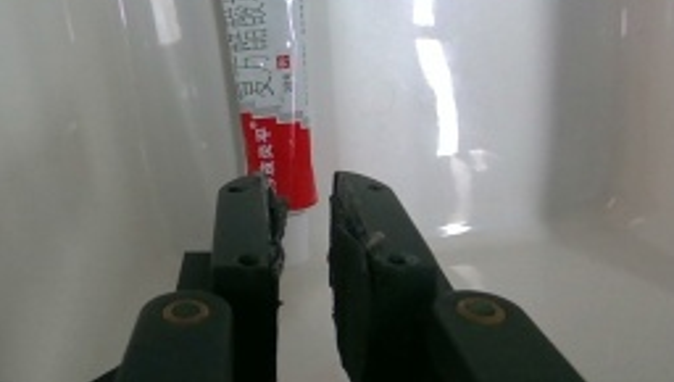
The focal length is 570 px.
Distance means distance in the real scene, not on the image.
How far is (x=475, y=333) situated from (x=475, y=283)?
0.132m

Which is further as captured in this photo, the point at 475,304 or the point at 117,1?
the point at 117,1

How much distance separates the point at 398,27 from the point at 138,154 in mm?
89

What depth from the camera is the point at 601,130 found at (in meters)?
0.190

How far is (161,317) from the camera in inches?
2.64

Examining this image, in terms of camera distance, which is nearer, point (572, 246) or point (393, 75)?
point (393, 75)

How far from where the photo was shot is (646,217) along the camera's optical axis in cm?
19.9

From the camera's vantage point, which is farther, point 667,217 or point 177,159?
point 667,217

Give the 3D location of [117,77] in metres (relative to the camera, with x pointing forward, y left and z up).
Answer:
(0.168, 0.067, 0.035)

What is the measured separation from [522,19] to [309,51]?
6.3 cm

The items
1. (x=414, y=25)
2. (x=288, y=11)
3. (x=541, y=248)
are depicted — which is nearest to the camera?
(x=288, y=11)

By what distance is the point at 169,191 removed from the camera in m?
0.181

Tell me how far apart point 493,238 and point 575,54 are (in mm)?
61

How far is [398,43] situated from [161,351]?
13.6 cm

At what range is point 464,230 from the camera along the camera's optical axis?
194mm

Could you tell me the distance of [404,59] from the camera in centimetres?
17.8

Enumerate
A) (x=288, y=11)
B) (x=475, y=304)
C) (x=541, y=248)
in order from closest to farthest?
(x=475, y=304) → (x=288, y=11) → (x=541, y=248)

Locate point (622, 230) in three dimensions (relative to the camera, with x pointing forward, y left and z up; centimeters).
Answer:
(19.9, -9.1, -1.3)

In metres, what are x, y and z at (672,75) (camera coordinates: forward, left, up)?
(0.187, -0.099, 0.035)

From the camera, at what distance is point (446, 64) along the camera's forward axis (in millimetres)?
180

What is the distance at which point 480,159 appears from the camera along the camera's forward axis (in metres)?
0.189

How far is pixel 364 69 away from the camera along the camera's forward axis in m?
0.177
